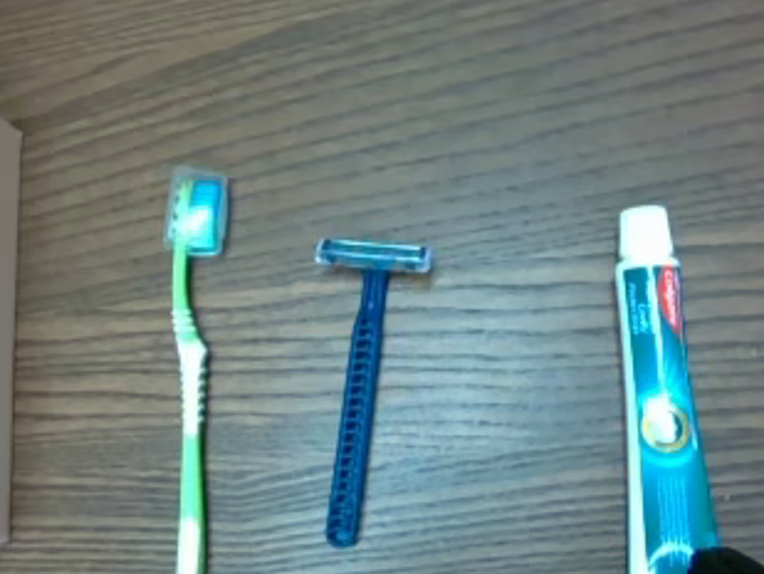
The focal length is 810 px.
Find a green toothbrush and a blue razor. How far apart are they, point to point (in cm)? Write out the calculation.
Green toothbrush: pixel (196, 228), depth ≈ 33.0 cm
Blue razor: pixel (382, 258), depth ≈ 30.5 cm
Gap across the image ≈ 7.4 cm
Depth gap = 33.0 - 30.5 = 2.5 cm
Total distance = √(gap across the image² + depth gap²) = √(7.4² + 2.5²) = 7.8 cm
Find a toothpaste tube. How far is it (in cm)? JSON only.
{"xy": [668, 476], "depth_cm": 26.1}
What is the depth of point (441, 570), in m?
0.288
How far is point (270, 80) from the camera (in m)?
0.352
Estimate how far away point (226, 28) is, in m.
0.364
